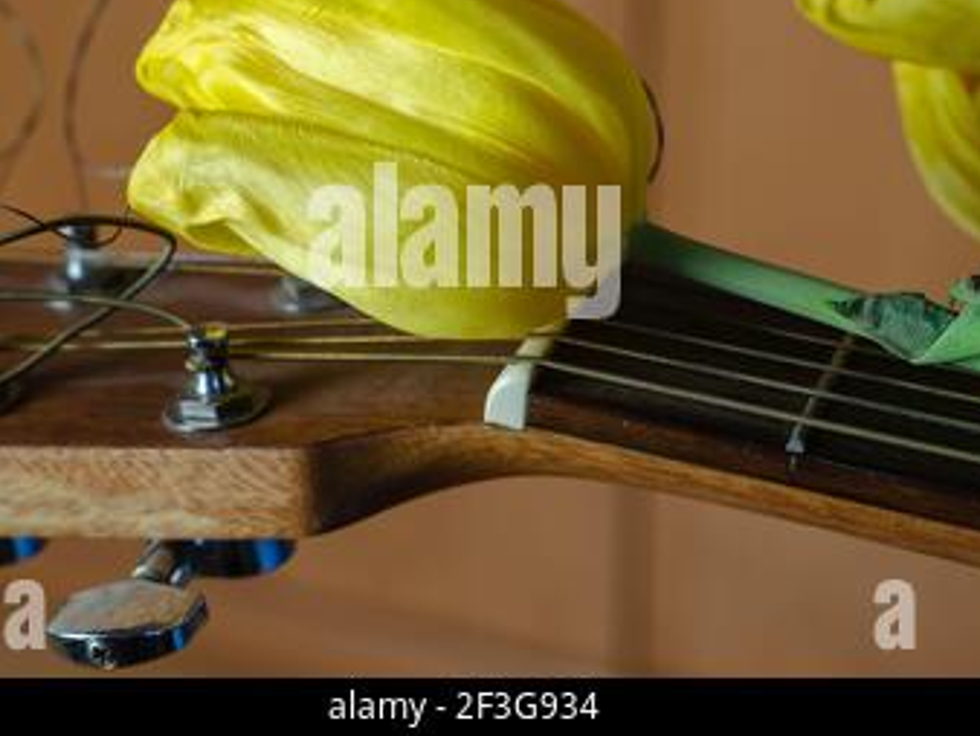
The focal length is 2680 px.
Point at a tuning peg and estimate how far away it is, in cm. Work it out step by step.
Position in the image: (155, 601)
Opposite edges: (56, 650), (291, 543)
Span in pixels = √((291 - 56)² + (650 - 543)²) = 258 px
Real span ≈ 3.6 cm
Depth = focal length · real span / span in pixels = 2680 · 3.6 / 258 = 37.4 cm
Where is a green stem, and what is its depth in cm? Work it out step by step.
Position in the image: (743, 276)
Opposite edges: (633, 239), (856, 325)
Span in pixels = √((856 - 633)² + (325 - 239)²) = 239 px
Real span ≈ 3.5 cm
Depth = focal length · real span / span in pixels = 2680 · 3.5 / 239 = 39.2 cm
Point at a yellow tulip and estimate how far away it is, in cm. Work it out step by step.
Position in the image: (384, 99)
Opposite edges: (140, 82), (650, 134)
Span in pixels = √((650 - 140)² + (134 - 82)²) = 513 px
Real span ≈ 6.9 cm
Depth = focal length · real span / span in pixels = 2680 · 6.9 / 513 = 36.0 cm
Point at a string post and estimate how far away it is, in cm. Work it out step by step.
Position in the image: (213, 386)
Opposite edges: (213, 323), (213, 430)
Span in pixels = 430 - 323 = 107 px
Real span ≈ 1.6 cm
Depth = focal length · real span / span in pixels = 2680 · 1.6 / 107 = 40.1 cm
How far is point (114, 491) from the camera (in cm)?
38.5
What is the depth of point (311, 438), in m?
0.385
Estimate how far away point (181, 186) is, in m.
0.357
